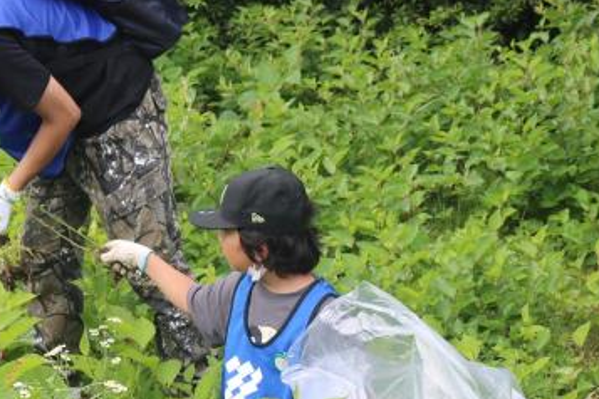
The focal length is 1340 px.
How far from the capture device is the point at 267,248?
342 centimetres

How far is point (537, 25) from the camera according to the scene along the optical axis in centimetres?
806

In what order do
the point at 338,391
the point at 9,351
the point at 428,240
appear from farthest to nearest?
the point at 428,240, the point at 9,351, the point at 338,391

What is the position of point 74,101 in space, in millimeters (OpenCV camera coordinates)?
(-663, -289, 3942)

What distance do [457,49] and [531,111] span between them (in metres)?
0.90

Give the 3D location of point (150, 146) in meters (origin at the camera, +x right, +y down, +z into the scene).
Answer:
(-0.46, -0.16, 4.11)

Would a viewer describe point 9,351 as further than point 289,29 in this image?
No

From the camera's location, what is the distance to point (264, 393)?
131 inches

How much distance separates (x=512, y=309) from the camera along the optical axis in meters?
4.94

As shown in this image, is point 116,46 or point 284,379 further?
point 116,46

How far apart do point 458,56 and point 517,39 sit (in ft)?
5.07

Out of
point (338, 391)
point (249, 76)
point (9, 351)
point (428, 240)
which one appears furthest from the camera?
point (249, 76)

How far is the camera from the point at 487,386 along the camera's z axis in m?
3.30

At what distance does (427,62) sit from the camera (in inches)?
291

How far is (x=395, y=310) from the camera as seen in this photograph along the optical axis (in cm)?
334

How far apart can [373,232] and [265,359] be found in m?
2.13

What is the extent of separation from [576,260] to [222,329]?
2.65 metres

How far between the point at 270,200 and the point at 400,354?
52cm

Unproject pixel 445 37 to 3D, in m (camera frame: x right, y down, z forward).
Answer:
(0.86, -0.95, 7.94)

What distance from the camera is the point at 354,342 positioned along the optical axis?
3.22m

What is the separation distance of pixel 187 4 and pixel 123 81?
4.50 m

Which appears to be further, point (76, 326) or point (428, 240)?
point (428, 240)

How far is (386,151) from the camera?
6581 mm
